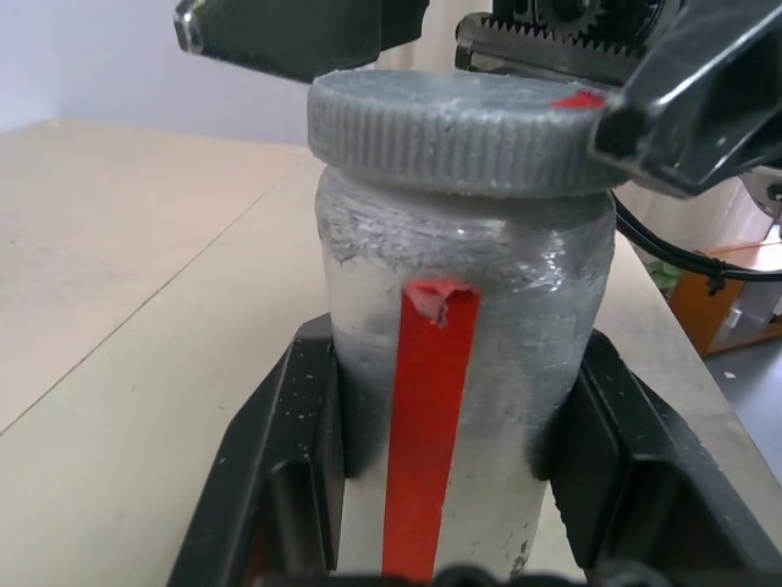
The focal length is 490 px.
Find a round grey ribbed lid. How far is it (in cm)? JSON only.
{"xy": [522, 140], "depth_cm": 5.1}
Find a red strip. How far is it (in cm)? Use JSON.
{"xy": [438, 308], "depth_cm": 5.7}
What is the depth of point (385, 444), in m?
0.072
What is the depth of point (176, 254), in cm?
36.7
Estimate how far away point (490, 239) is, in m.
0.056
